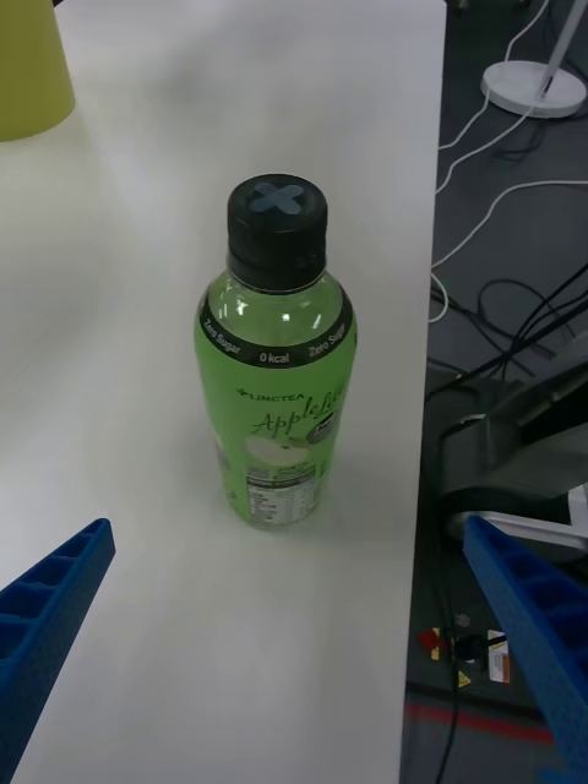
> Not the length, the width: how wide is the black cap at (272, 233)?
2.9 cm.
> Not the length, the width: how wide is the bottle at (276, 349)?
6.0 cm.
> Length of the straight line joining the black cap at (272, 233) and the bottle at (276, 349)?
4.0 cm.
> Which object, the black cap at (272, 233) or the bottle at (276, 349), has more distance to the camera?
The bottle.
